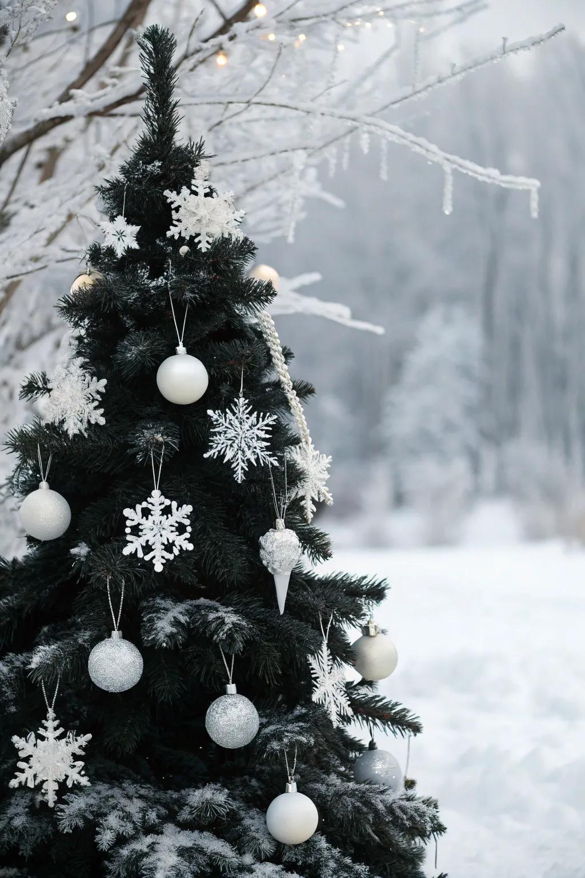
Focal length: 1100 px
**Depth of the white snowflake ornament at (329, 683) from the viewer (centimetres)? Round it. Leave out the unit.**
136

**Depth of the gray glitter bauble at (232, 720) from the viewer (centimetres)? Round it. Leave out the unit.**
127

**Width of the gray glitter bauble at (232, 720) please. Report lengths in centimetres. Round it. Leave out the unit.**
6

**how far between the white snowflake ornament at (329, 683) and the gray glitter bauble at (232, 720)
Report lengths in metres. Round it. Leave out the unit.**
0.14

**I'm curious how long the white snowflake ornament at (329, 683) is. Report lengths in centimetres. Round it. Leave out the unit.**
12

